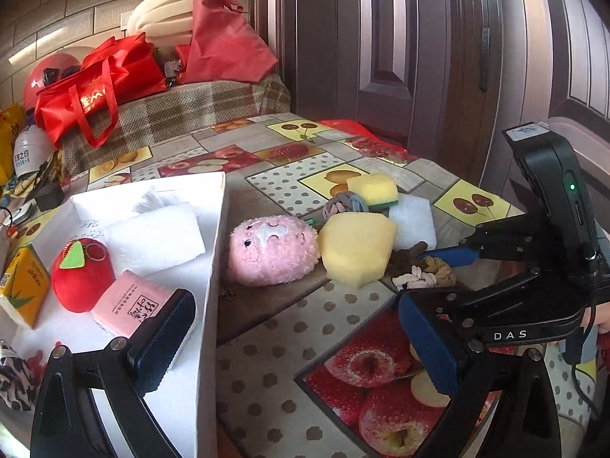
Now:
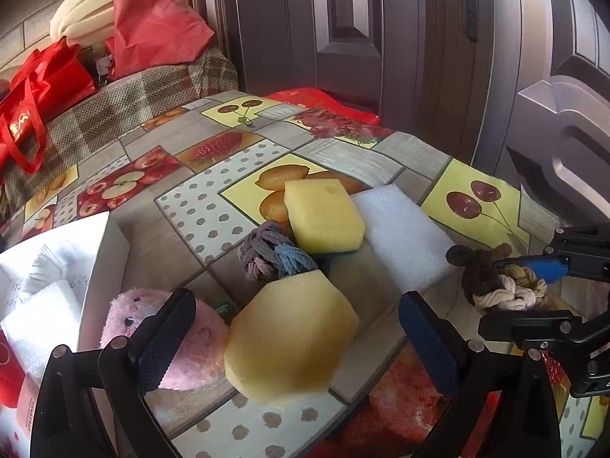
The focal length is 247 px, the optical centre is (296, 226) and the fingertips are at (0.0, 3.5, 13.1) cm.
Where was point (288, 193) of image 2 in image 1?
[349, 184]
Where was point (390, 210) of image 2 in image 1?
[410, 201]
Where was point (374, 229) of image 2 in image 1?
[396, 208]
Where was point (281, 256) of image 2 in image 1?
[353, 201]
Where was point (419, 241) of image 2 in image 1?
[427, 219]
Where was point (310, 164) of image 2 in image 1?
[361, 172]
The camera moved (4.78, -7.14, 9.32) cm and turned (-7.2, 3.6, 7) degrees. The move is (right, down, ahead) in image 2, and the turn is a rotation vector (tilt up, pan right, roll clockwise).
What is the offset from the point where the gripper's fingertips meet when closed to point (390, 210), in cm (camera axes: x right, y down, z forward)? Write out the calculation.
Same point in image 1: (410, 201)
Lens distortion: too large to triangulate
Depth: about 17.4 cm
Right of the camera: about 7.0 cm
Down from the camera: about -1.2 cm
From the fingertips = (right, down, depth) - fingertips = (7.0, -1.2, 17.4) - (0.0, 3.5, 13.1) = (7.0, -4.7, 4.3) cm
Between the fingers? no
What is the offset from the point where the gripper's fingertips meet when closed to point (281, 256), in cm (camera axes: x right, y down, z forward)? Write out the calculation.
Same point in image 1: (353, 201)
Lens distortion: small
Corrected for the turn = (353, 201) rotated by (7.2, -3.6, -7) degrees = (333, 164)
Parallax in y = 164 - 256 = -92 px
Pixels from centre = 164 - 226 = -62 px
Depth = (focal length * move down - pixels from centre * move ahead) / parallax = (247 * (-7.14) - (-62) * 9.32) / (-92) = (-1763.58 - (-577.84)) / (-92) = -1185.74 / (-92) = 12.9 cm
Right of the camera = (x - centre x) * depth / focal length = (281 - 296) * 12.9 / 247 = -0.8 cm
Down from the camera = (y - centre y) * depth / focal length = (256 - 226) * 12.9 / 247 = 1.6 cm
From the fingertips = (right, down, depth) - fingertips = (-0.8, 1.6, 12.9) - (0.0, 3.5, 13.1) = (-0.8, -1.9, -0.2) cm
Between the fingers? no
